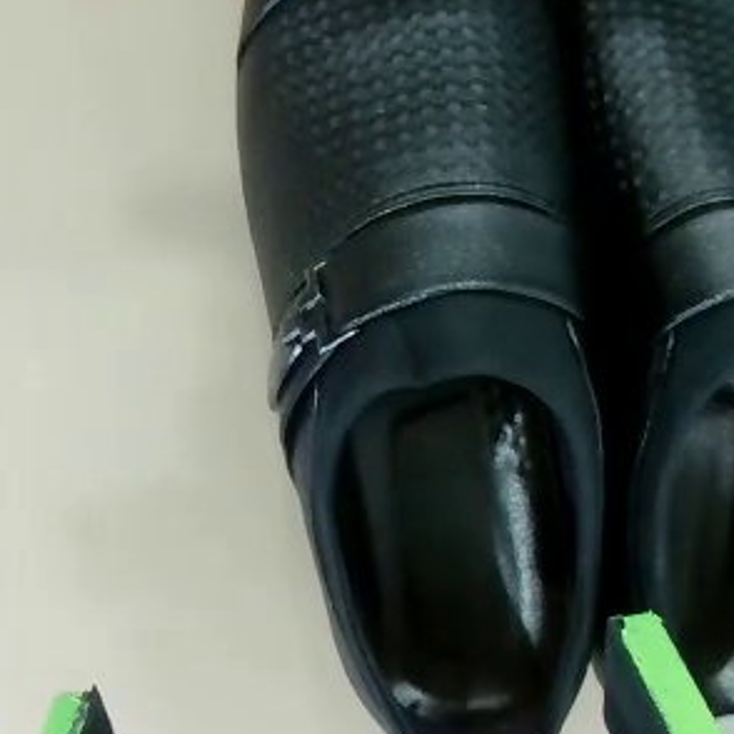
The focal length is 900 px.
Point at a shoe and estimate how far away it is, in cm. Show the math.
Location: (403, 93)
Edges: (276, 329), (581, 297)
Span in the image = √((581 - 276)² + (329 - 297)²) = 307 px
True span ≈ 6.8 cm
Distance = focal length × true span / span in the image = 900 × 6.8 / 307 = 19.9 cm
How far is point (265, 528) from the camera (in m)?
0.291
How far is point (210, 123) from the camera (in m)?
0.256
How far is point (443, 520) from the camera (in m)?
0.203
